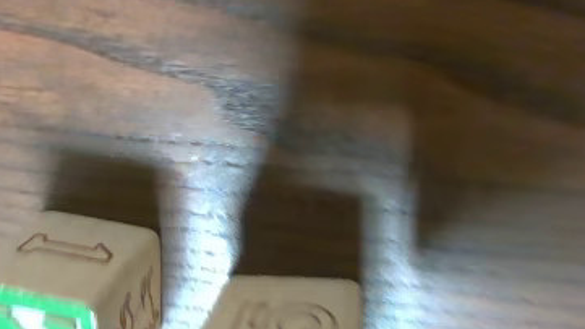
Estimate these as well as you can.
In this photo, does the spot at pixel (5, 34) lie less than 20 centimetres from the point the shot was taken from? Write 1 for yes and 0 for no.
1
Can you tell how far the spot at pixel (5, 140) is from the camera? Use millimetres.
Around 116 millimetres
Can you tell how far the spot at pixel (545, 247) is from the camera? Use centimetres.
Around 10.5 centimetres
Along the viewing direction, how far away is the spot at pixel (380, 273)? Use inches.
Around 4.4 inches
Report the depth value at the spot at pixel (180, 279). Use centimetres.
Around 12.1 centimetres
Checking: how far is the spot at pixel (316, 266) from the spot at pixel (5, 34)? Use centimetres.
Around 8.2 centimetres
